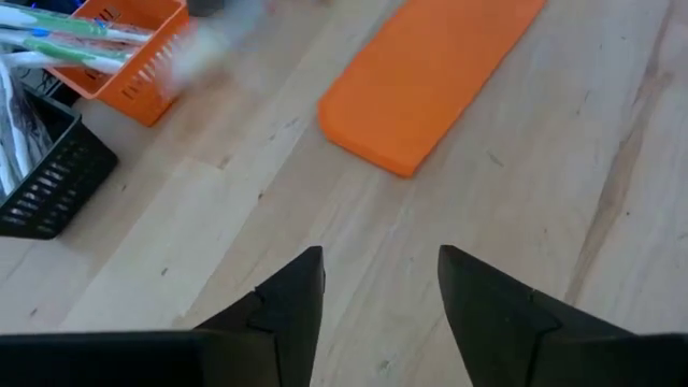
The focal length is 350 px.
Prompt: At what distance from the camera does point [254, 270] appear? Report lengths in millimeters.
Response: 219 millimeters

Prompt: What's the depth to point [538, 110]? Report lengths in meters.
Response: 0.207 meters

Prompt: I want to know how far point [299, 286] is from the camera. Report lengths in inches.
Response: 3.0 inches

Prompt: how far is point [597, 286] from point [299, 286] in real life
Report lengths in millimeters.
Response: 153 millimeters

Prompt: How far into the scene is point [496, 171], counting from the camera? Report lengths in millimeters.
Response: 199 millimeters

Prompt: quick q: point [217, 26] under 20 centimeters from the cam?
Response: no

